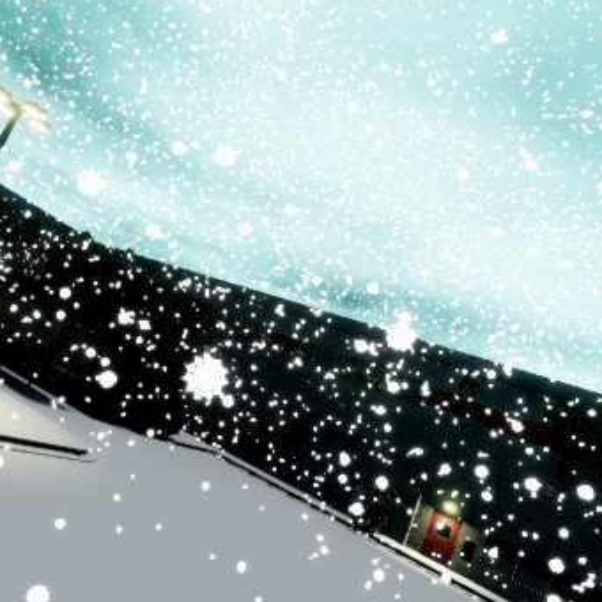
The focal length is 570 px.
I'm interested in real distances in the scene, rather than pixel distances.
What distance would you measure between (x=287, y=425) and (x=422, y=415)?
828cm

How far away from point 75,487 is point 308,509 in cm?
1817

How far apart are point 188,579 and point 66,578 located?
3472 millimetres

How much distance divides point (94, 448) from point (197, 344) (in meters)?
20.2

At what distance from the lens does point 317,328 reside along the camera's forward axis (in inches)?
1493

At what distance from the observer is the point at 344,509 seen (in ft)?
111

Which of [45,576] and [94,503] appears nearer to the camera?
[45,576]

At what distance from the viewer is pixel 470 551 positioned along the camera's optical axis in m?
30.4

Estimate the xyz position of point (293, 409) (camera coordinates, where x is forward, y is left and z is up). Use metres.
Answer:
(36.66, 0.76, -6.89)

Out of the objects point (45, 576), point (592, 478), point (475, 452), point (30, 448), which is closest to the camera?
point (45, 576)

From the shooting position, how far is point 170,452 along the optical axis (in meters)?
28.6

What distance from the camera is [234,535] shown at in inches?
718

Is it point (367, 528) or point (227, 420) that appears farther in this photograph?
point (227, 420)

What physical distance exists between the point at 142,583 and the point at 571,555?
2448cm

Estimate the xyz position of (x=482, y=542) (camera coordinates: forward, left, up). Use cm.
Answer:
(3051, -879, -1206)

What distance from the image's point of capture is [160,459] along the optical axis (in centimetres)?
2529

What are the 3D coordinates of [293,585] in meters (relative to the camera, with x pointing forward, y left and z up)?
(15.97, 0.34, -7.75)

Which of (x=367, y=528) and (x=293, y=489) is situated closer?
(x=367, y=528)

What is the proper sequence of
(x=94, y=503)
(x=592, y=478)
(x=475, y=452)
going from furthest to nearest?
(x=475, y=452), (x=592, y=478), (x=94, y=503)

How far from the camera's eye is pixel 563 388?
3131 cm

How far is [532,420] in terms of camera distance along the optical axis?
103 ft

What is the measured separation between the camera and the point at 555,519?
29.8 metres

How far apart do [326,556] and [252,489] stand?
8.08m
